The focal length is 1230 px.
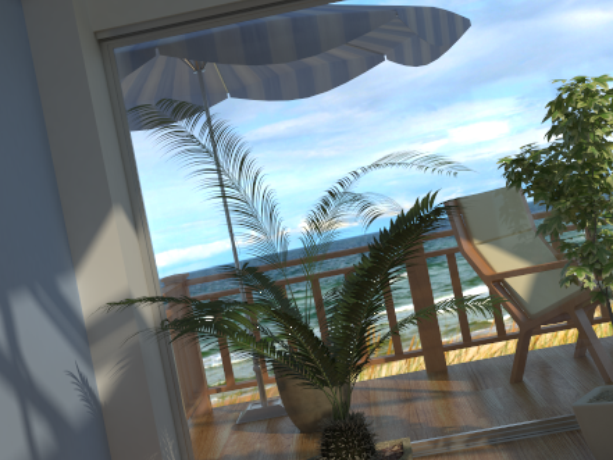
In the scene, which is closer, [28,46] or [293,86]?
[28,46]

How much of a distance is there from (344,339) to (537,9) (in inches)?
71.6

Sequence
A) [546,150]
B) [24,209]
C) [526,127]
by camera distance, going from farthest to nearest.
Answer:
1. [526,127]
2. [546,150]
3. [24,209]

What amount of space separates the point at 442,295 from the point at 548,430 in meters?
0.70

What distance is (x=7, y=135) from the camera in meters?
4.24

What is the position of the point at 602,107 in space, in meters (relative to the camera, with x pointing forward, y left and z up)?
(4.26, -1.01, 0.42)

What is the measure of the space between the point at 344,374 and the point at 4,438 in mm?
1246

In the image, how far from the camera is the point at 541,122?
5.15m

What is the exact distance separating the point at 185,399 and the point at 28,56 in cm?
160

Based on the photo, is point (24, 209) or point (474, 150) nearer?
point (24, 209)

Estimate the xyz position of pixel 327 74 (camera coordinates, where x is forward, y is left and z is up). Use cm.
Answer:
(518, -9, 66)

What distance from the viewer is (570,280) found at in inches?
178

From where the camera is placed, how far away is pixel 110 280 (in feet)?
15.8

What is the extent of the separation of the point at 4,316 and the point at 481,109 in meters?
2.27

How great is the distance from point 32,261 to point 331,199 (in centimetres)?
144

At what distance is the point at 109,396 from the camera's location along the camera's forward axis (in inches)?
191

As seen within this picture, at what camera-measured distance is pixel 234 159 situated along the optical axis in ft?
17.1

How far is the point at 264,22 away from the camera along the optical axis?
17.0 feet

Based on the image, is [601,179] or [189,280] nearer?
[601,179]

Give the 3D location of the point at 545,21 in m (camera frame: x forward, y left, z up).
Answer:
(5.13, -0.99, 0.86)

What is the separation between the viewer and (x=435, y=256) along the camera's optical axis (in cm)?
520

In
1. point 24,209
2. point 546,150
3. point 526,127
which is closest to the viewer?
point 24,209

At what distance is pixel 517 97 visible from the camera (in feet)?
16.9
